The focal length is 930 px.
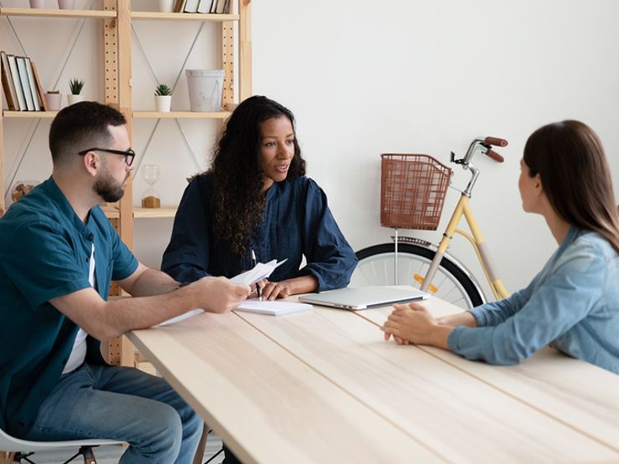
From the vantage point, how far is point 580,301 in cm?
177

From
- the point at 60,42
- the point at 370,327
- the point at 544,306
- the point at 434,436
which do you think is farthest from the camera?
the point at 60,42

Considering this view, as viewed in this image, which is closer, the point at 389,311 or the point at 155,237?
the point at 389,311

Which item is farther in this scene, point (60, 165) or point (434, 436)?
point (60, 165)

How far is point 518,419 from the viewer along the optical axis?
1.48 meters

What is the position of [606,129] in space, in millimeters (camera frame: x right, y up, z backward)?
(1473, 509, -4574)

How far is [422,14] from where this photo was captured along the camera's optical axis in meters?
4.29

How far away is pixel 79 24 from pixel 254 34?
74cm

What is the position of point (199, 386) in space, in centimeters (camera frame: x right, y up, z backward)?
(-20, -28, -170)

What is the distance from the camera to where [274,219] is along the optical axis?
2.92 meters

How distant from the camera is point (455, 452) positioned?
1323mm

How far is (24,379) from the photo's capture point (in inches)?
87.1

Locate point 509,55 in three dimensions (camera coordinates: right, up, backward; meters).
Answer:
(0.96, 0.84, -4.42)

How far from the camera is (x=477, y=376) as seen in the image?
1735mm

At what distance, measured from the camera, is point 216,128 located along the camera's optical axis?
13.2 feet

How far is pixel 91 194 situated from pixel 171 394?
571 millimetres

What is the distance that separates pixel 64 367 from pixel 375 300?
0.80 m

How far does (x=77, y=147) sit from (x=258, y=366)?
32.7 inches

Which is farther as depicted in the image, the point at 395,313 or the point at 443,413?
the point at 395,313

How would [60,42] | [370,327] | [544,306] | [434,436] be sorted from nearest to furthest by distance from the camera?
[434,436]
[544,306]
[370,327]
[60,42]

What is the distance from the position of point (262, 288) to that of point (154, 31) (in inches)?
69.9

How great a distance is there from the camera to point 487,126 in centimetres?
443

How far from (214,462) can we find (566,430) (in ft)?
7.46
